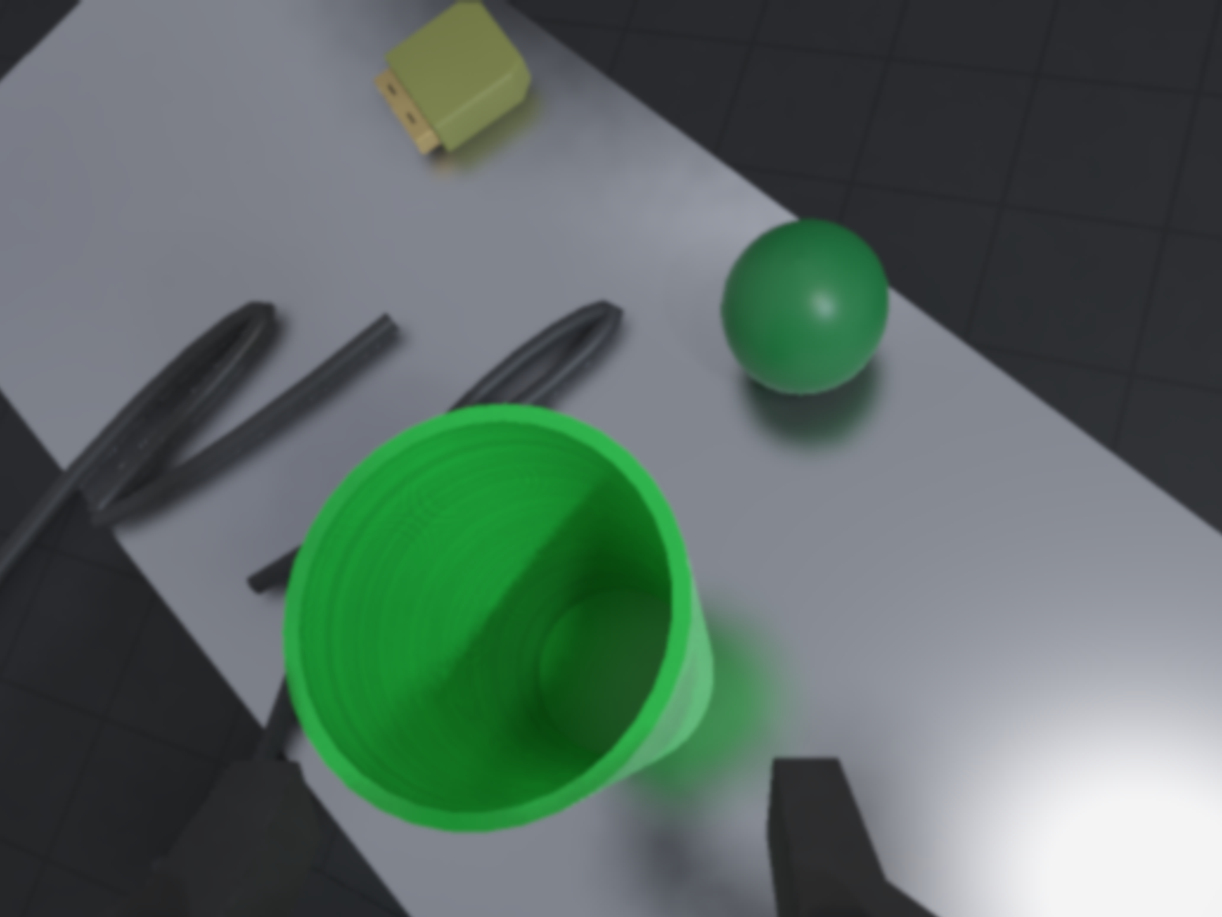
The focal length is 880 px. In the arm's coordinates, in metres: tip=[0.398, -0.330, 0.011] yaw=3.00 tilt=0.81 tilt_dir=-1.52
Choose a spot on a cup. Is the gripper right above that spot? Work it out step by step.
Cup: at (493, 621)
Going straight down, the gripper lands at: (577, 796)
Offset right in the image ≈ -0.041 m
Offset up in the image ≈ 0.039 m
Image right, in the arm's axes = (cos(yaw), sin(yaw)) = (cos(3.00), sin(3.00)) = (-0.990, 0.141)
Image up, in the arm's axes = (-sin(yaw), cos(yaw)) = (-0.141, -0.990)
Move = offset right × image right + offset up × image up = -0.041 × (-0.990, 0.141) + 0.039 × (-0.141, -0.990) = (0.035, -0.044) m
New position = tip + move = (0.398, -0.330) + (0.035, -0.044) = (0.433, -0.374) m
Length of the move = √(0.035² + (-0.044)²) = 0.056 m
Lined up (within 0.02 m)? 0.056 ≥ 0.02, so no
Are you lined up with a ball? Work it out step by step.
Ball: at (804, 306)
Going straight down, the gripper lands at: (577, 796)
Offset right in the image ≈ 0.037 m
Offset up in the image ≈ 0.109 m
Image right, in the arm's axes = (cos(yaw), sin(yaw)) = (cos(3.00), sin(3.00)) = (-0.990, 0.141)
Image up, in the arm's axes = (-sin(yaw), cos(yaw)) = (-0.141, -0.990)
Move = offset right × image right + offset up × image up = 0.037 × (-0.990, 0.141) + 0.109 × (-0.141, -0.990) = (-0.052, -0.103) m
New position = tip + move = (0.398, -0.330) + (-0.052, -0.103) = (0.346, -0.433) m
Length of the move = √((-0.052)² + (-0.103)²) = 0.115 m
Lined up (within 0.02 m)? 0.115 ≥ 0.02, so no
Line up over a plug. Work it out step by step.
Plug: at (453, 77)
Going straight down, the gripper lands at: (577, 796)
Offset right in the image ≈ -0.068 m
Offset up in the image ≈ 0.218 m
Image right, in the arm's axes = (cos(yaw), sin(yaw)) = (cos(3.00), sin(3.00)) = (-0.990, 0.141)
Image up, in the arm's axes = (-sin(yaw), cos(yaw)) = (-0.141, -0.990)
Move = offset right × image right + offset up × image up = -0.068 × (-0.990, 0.141) + 0.218 × (-0.141, -0.990) = (0.037, -0.225) m
New position = tip + move = (0.398, -0.330) + (0.037, -0.225) = (0.435, -0.555) m
Length of the move = √(0.037² + (-0.225)²) = 0.228 m
Lined up already (within 0.02 m)? 0.228 ≥ 0.02, so no
